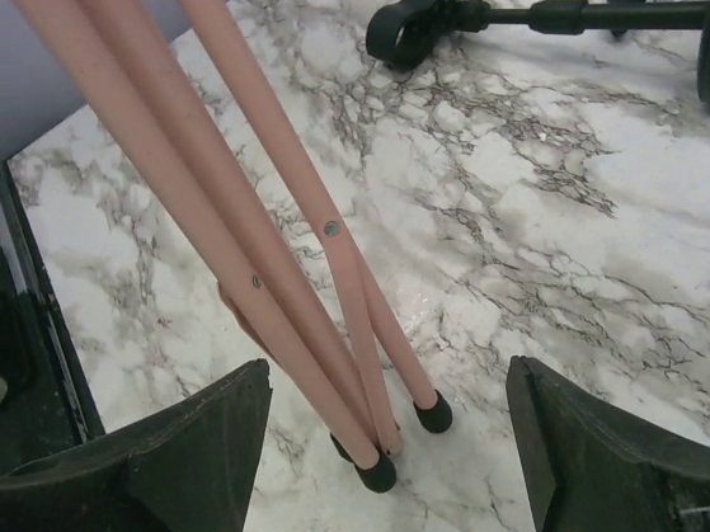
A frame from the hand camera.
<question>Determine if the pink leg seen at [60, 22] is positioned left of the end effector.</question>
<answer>yes</answer>
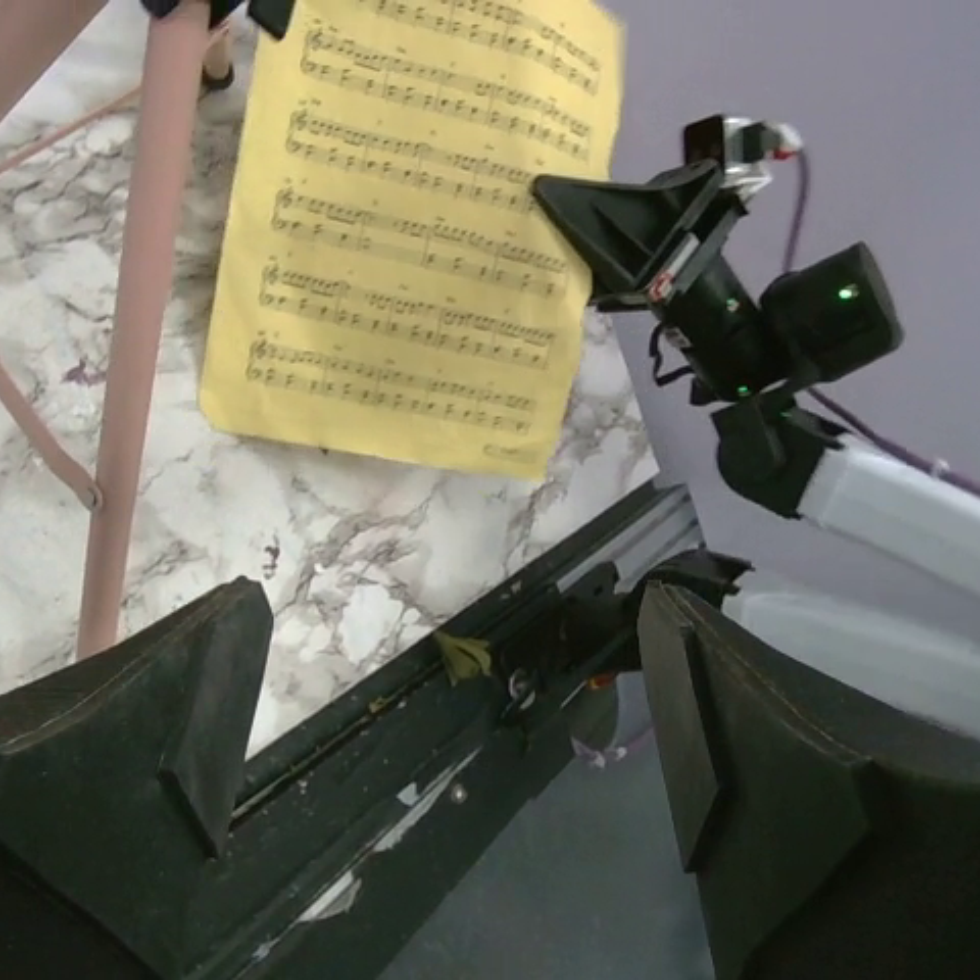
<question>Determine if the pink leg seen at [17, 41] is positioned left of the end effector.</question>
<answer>yes</answer>
